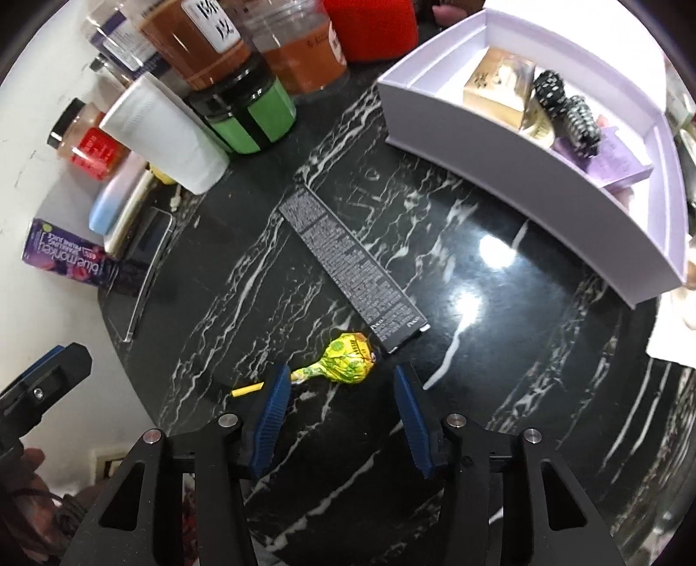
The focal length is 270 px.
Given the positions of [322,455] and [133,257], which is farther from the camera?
[133,257]

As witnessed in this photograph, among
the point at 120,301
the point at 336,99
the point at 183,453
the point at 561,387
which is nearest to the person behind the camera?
the point at 183,453

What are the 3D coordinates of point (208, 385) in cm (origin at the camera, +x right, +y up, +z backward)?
(-10.0, -6.7, -17.5)

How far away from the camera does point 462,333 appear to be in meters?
0.137

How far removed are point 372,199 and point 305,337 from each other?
98 millimetres

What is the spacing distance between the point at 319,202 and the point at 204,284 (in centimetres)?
11.4

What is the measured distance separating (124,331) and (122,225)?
4.91 inches

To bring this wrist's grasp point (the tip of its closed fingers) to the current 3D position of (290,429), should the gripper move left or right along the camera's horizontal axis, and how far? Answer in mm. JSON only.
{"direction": "left", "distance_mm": 34}

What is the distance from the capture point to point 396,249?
15.7 centimetres

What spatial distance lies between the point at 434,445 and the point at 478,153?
0.487 ft

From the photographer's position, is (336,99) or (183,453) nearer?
(183,453)

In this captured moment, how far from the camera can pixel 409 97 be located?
11.9 centimetres

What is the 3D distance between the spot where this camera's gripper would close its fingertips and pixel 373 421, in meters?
0.039

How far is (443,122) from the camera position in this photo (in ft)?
0.399

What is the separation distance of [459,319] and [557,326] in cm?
6.4

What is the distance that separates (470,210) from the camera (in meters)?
0.149

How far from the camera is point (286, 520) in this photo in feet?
0.450

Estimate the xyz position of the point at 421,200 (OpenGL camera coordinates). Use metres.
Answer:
(0.050, 0.062, -0.159)

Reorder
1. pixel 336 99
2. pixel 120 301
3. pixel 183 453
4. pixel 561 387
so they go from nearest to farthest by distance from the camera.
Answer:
pixel 183 453
pixel 561 387
pixel 336 99
pixel 120 301

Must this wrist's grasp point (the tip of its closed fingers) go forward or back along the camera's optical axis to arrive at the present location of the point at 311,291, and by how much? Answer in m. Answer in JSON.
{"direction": "forward", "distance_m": 0.037}

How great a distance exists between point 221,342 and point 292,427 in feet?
0.260

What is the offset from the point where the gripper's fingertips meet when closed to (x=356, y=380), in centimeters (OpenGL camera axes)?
(0.6, -0.6, -0.1)

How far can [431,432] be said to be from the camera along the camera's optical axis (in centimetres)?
7.1

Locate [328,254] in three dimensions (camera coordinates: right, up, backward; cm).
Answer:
(-0.8, 2.4, -14.8)

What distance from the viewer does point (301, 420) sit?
0.151 m

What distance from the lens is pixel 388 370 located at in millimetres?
144
